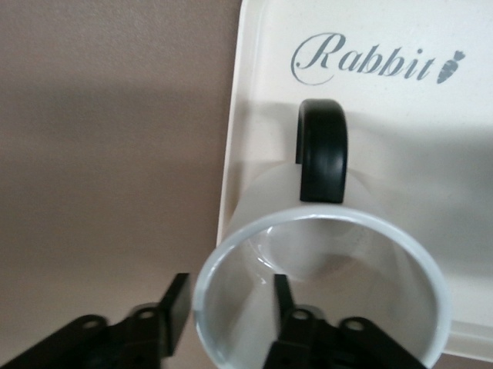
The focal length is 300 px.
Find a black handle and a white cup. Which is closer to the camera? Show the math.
Black handle: at (322, 131), depth ≈ 10.6 cm
White cup: at (350, 264), depth ≈ 19.2 cm
Compare the depths: 10.6 < 19.2
Closer: black handle
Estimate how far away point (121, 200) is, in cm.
20.6
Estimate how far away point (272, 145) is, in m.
0.18
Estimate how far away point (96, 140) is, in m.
0.19
